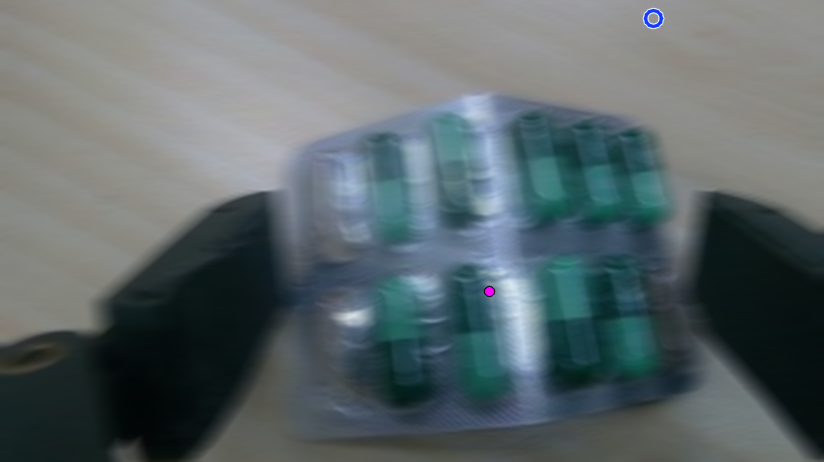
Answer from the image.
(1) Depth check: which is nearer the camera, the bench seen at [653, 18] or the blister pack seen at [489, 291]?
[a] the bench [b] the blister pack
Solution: b
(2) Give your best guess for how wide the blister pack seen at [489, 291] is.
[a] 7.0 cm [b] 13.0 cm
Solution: a
